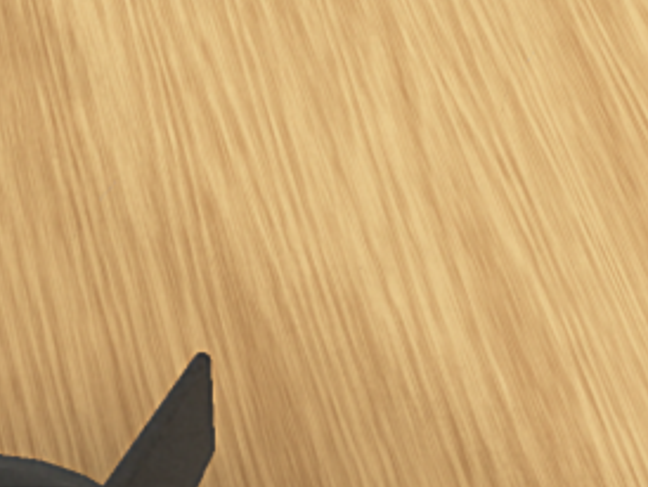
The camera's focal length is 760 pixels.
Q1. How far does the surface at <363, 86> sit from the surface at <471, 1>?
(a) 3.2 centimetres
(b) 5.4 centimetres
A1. b

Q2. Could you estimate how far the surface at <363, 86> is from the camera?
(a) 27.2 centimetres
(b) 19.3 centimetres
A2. a

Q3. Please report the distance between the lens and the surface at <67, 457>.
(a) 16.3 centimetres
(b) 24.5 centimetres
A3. b

